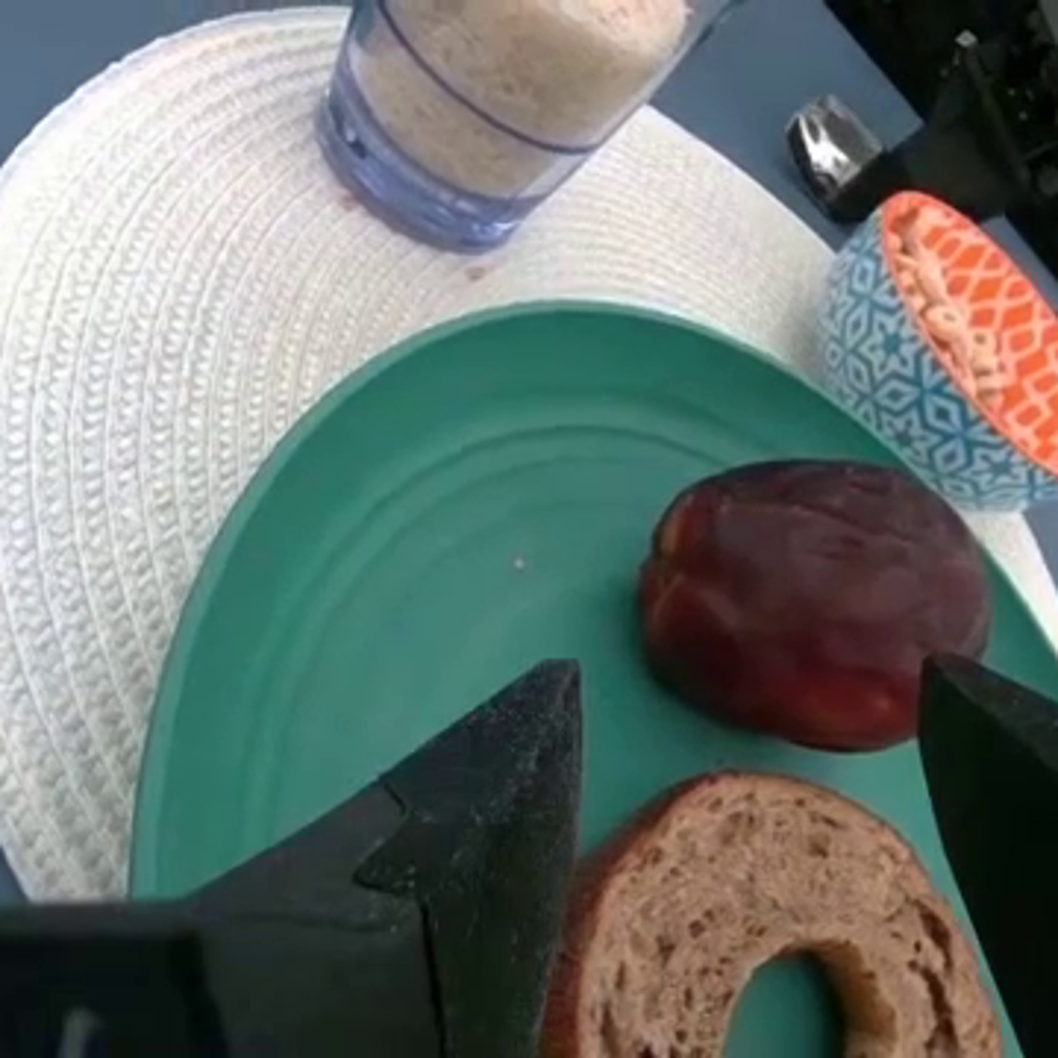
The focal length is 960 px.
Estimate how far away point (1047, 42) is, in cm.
37.2
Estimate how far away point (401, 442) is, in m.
0.189
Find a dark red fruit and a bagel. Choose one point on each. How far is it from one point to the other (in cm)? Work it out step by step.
Dark red fruit: pixel (818, 598), depth ≈ 19.9 cm
Bagel: pixel (783, 927), depth ≈ 18.8 cm
Difference across the image ≈ 6.5 cm
Depth difference = 19.9 - 18.8 = 1.1 cm
Distance = sqrt(difference across the image^2 + depth difference^2) = sqrt(6.5^2 + 1.1^2) = 6.6 cm
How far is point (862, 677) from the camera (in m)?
0.199
